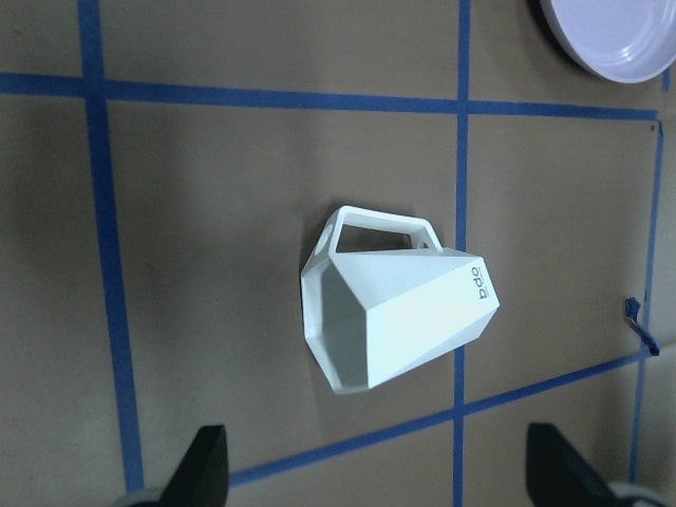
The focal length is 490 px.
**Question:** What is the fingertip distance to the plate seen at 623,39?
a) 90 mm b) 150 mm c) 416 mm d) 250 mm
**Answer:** c) 416 mm

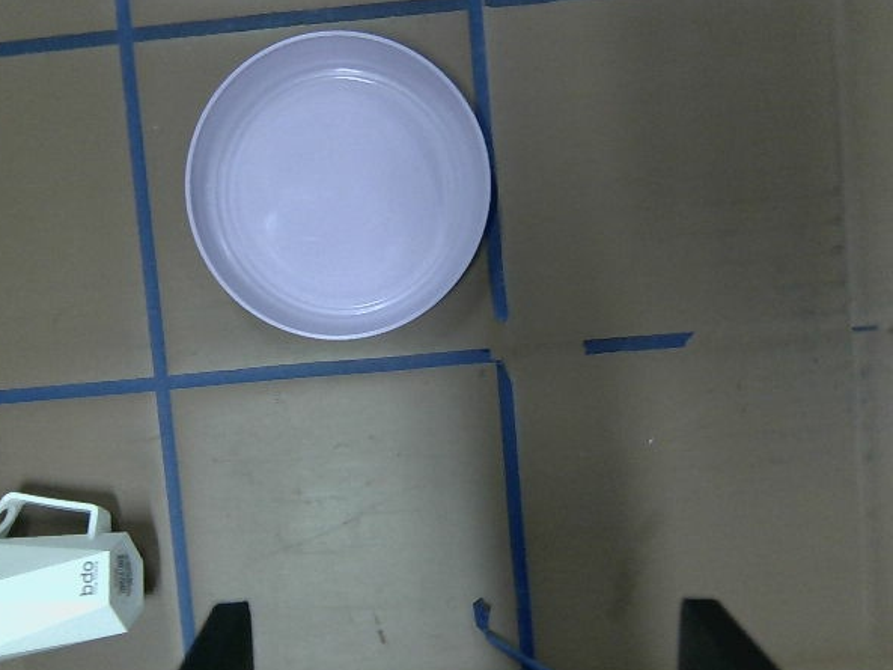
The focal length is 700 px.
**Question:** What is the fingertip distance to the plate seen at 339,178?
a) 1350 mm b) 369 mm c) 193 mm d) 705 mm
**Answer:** b) 369 mm

